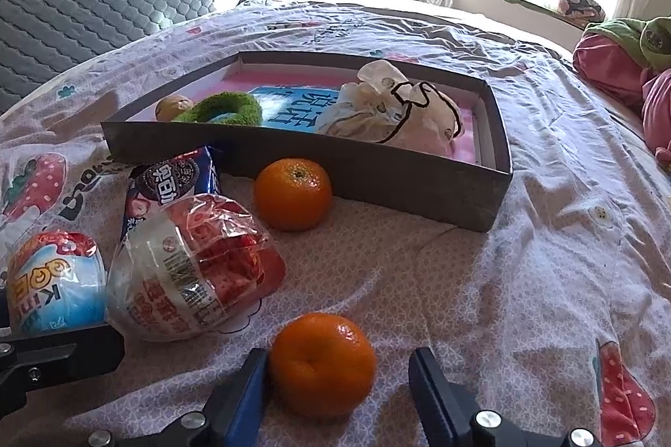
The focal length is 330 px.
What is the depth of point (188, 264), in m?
0.105
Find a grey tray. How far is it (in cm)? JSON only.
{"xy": [399, 174], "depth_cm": 16.6}
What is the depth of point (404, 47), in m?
0.460
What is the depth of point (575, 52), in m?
0.609
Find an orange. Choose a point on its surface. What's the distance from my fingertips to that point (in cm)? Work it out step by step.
Where the fingertips would meet: at (345, 361), depth ≈ 12.9 cm
Orange: at (292, 194), depth ≈ 15.3 cm
Forward = object depth - fingertip depth = 15.3 - 12.9 = 2.4 cm
Right of the fingertips ≈ -2.4 cm
Down from the fingertips ≈ -7.2 cm
Total distance = √(forward² + right² + down²) = √(2.4² + (-2.4)² + (-7.2)²) = 8.0 cm
